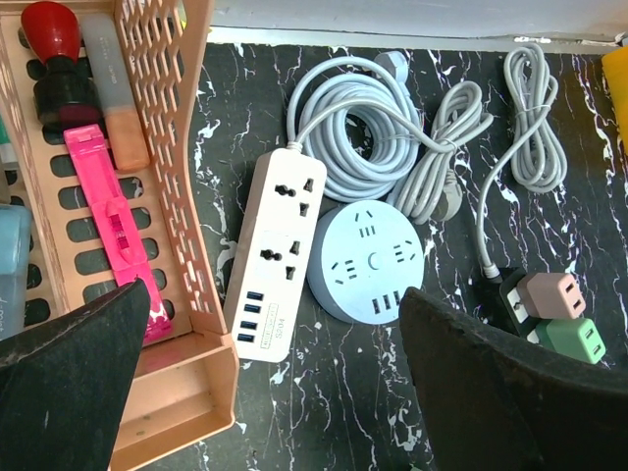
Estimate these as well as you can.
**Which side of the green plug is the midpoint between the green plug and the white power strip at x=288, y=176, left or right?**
Left.

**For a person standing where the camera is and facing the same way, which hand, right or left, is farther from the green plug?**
Left.

